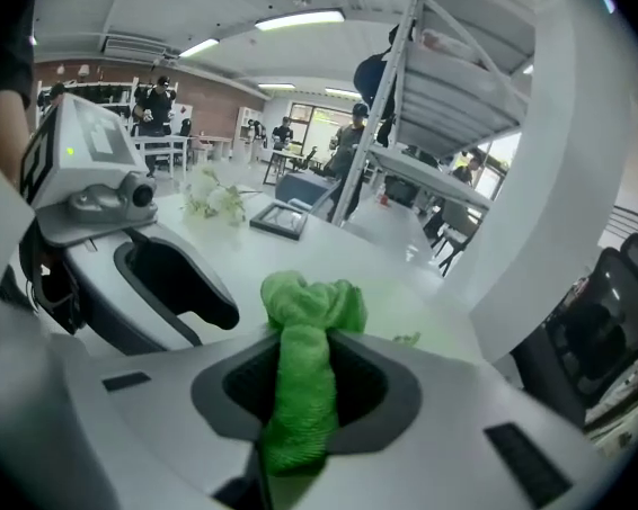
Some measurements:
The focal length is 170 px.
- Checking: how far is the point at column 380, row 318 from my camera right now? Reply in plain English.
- Along the camera's viewing axis, the point at column 380, row 318 is 0.251 metres out.
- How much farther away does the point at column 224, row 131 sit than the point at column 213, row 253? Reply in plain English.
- Taking the point at column 213, row 253 as the reference, the point at column 224, row 131 is farther away by 3.721 metres.
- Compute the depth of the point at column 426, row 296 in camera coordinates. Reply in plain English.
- The image puts the point at column 426, row 296 at a depth of 0.336 metres.
